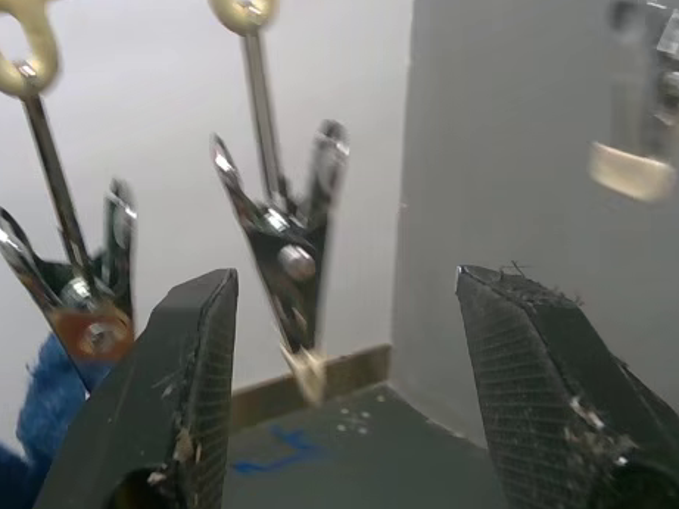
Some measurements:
point 411,49 distance from lens (centimeters):
89
nearer item, point 491,294 vs point 557,471:
point 557,471
Euclidean distance point 198,430 to point 411,49 (centimeters):
90
